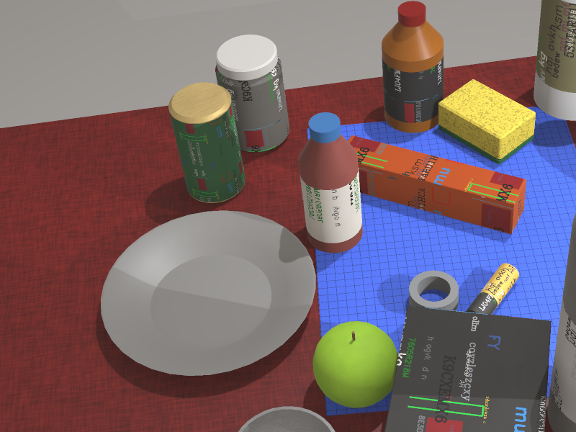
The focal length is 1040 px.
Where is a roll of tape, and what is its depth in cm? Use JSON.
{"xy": [434, 283], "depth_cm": 101.6}
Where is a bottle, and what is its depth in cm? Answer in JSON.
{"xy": [412, 70], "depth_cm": 112.7}
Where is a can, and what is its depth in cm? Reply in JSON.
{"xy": [207, 142], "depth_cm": 107.4}
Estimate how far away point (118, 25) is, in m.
3.030
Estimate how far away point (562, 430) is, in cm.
87.7
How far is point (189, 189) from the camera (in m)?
1.139
